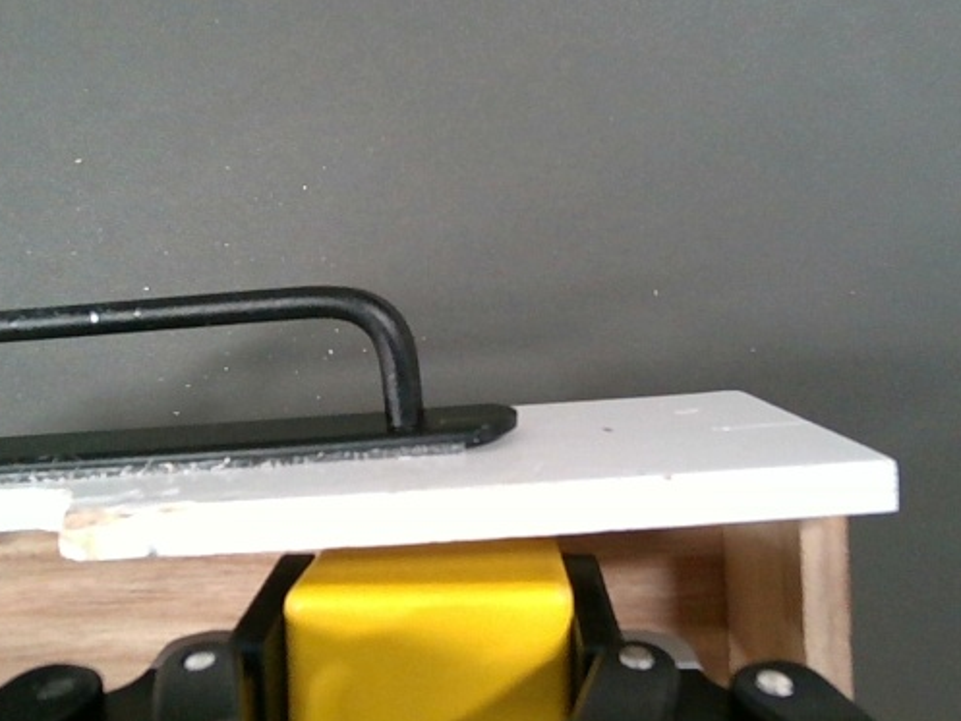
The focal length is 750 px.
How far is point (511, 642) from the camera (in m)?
0.12
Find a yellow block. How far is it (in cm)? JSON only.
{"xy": [426, 665], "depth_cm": 12.5}
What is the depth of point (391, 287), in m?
0.31
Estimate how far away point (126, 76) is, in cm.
30.0
